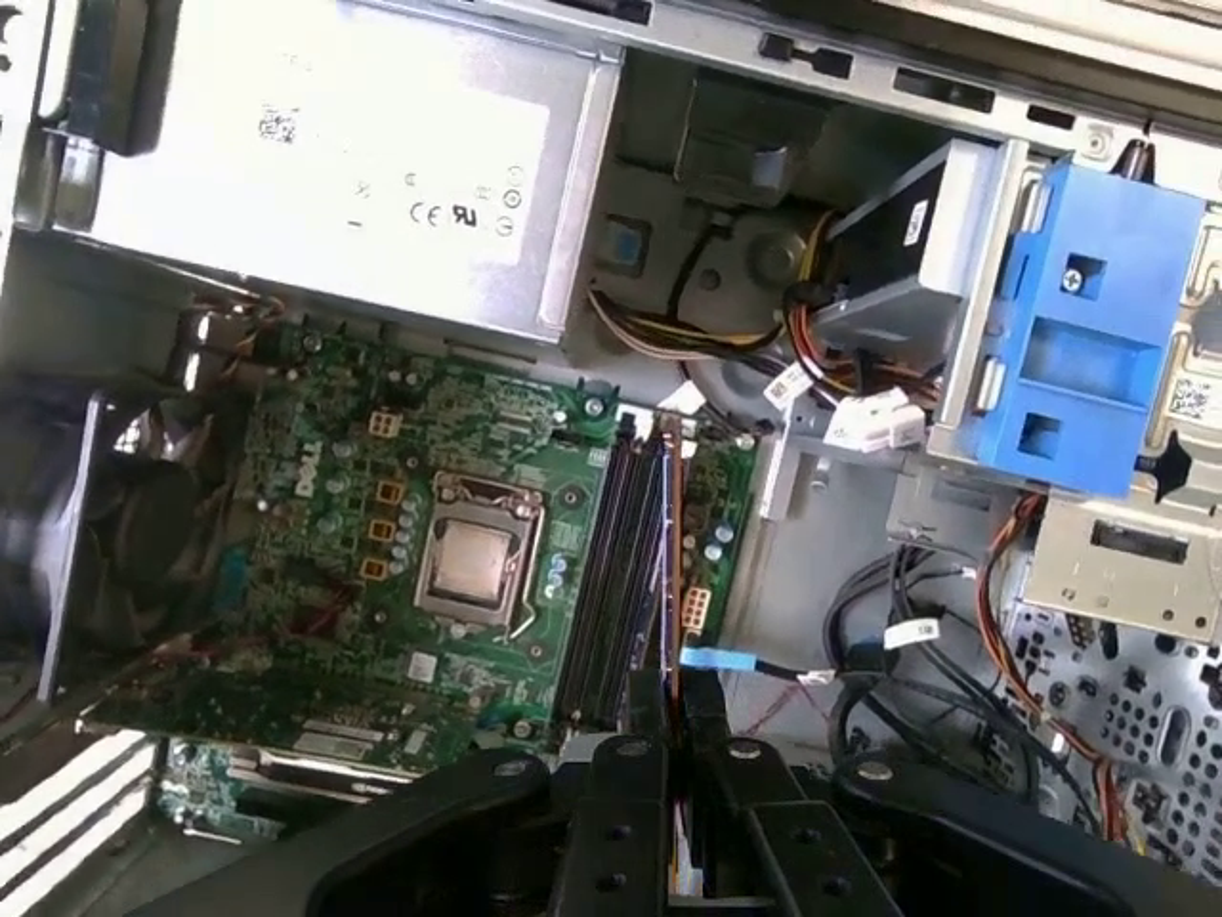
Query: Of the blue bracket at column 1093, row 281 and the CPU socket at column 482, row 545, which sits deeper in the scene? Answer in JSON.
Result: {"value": "CPU socket"}
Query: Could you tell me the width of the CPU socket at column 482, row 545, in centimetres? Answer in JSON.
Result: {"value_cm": 5.0}
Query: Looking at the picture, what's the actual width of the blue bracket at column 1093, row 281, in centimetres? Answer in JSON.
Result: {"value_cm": 4.5}
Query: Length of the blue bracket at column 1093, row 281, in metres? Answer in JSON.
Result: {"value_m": 0.082}
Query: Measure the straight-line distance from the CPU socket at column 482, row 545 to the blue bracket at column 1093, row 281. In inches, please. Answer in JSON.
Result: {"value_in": 10.1}
